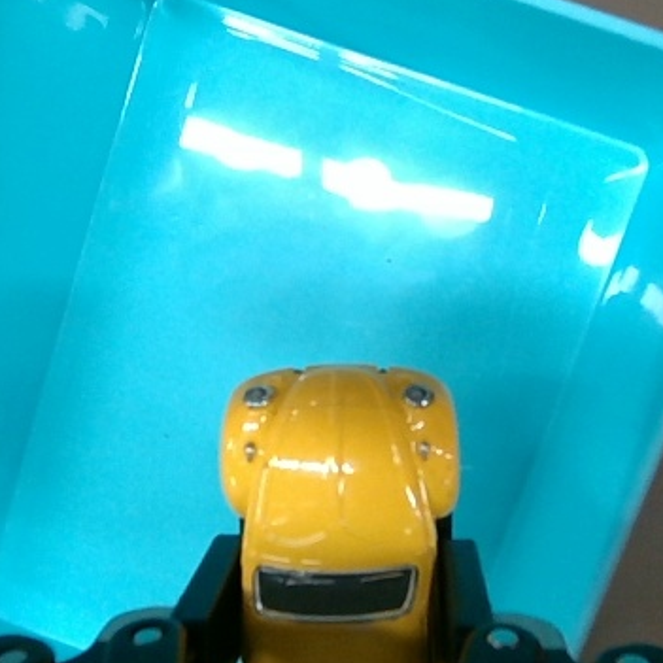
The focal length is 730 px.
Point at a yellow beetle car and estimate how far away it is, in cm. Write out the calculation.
Position in the image: (339, 467)
Opposite edges: (242, 570), (433, 570)
Apparent span = 433 − 242 = 191 px
Actual span ≈ 3.6 cm
Depth = focal length × actual span / apparent span = 730 × 3.6 / 191 = 13.8 cm
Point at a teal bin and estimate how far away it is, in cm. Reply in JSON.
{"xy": [242, 136], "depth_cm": 31.8}
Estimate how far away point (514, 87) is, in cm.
28.3
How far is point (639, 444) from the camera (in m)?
0.231
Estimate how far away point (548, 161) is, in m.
0.309
